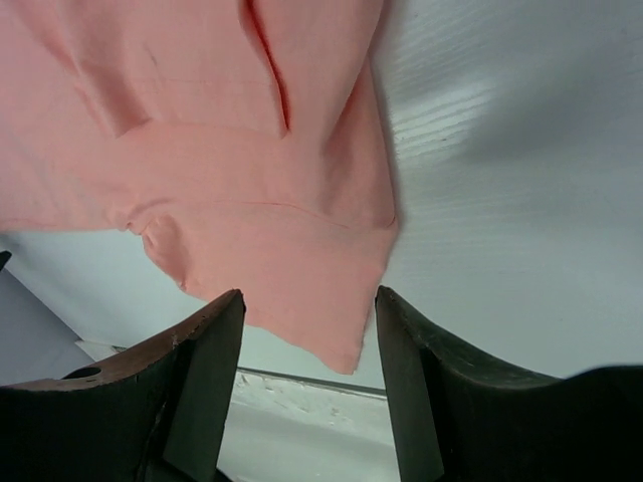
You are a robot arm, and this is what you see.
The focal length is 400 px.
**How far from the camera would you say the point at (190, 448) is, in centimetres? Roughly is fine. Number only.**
9

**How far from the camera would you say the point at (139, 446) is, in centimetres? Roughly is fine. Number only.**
7

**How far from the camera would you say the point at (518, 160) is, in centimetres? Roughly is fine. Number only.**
15

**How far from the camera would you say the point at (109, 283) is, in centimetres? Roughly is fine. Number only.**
50

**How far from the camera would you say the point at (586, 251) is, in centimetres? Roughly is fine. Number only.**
17

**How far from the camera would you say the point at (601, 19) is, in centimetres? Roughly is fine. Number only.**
12

